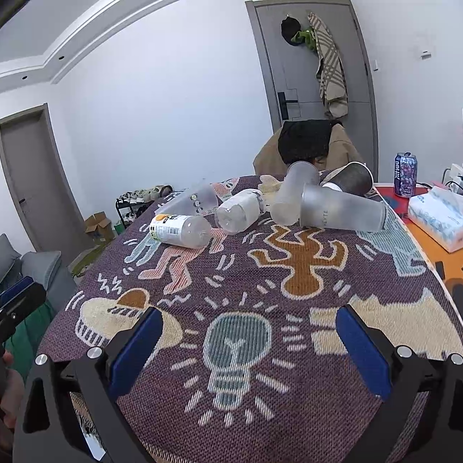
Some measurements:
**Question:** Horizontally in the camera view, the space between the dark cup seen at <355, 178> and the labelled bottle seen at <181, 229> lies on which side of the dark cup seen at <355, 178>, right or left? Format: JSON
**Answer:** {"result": "left"}

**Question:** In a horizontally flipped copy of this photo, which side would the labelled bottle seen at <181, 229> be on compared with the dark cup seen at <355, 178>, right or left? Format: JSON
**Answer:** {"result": "right"}

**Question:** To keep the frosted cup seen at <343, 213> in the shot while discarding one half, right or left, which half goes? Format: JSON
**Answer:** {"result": "left"}

